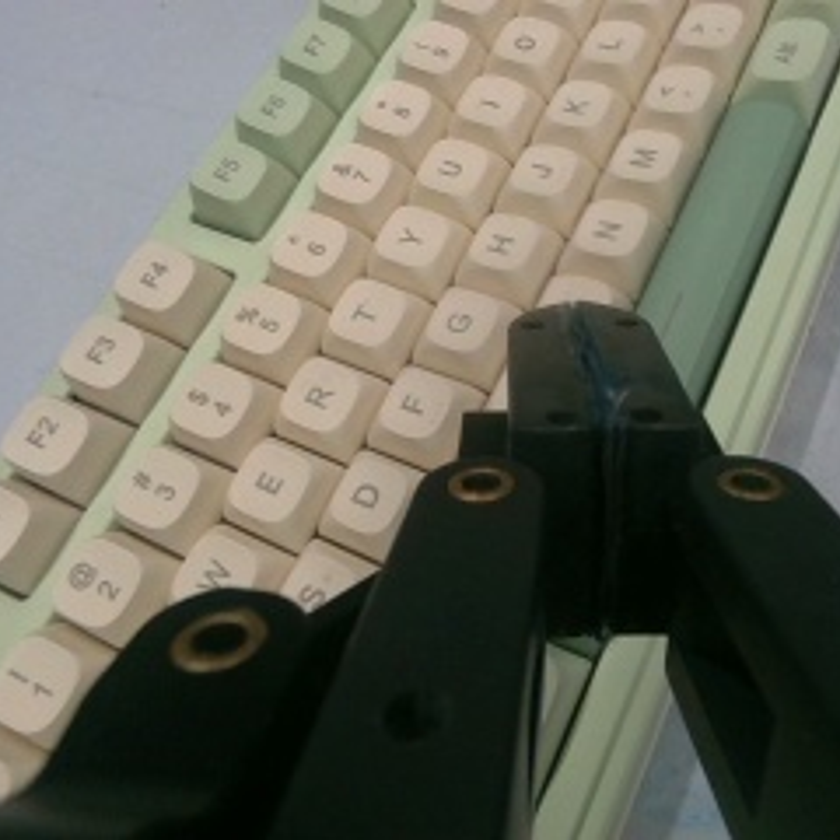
Input: Shifting my gaze from the letter keys at column 369, row 334 to the green space bar in this shot, do my eyes move right or left?
Output: right
Input: Would a robot that believes the green space bar is further right than the letter keys at column 369, row 334 in this view be mistaken?
Output: no
